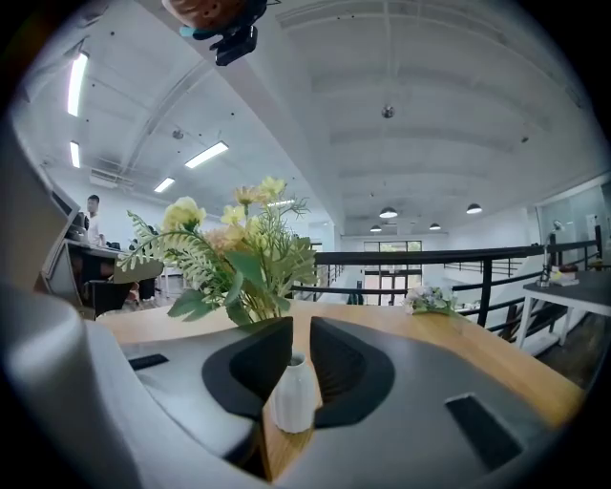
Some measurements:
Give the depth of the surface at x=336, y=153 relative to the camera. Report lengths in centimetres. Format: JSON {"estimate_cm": 329.9}
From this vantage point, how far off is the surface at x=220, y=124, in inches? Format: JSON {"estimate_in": 87.9}
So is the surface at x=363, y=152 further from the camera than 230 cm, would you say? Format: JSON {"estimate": true}
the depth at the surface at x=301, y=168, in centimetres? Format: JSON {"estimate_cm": 218.4}
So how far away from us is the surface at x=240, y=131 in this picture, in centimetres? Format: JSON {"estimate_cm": 254.2}
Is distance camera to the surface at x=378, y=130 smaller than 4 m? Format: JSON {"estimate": true}
